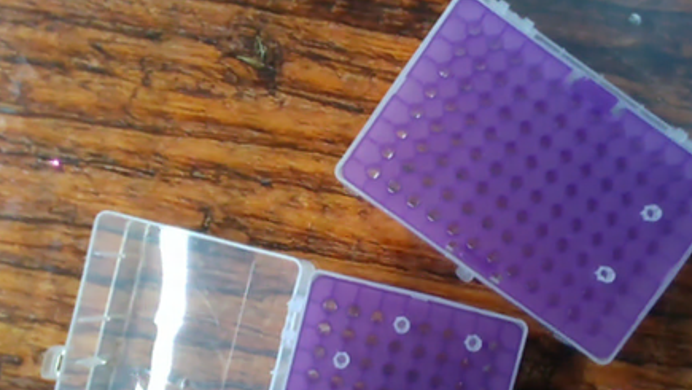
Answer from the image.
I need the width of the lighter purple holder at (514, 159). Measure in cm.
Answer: 8.5 cm
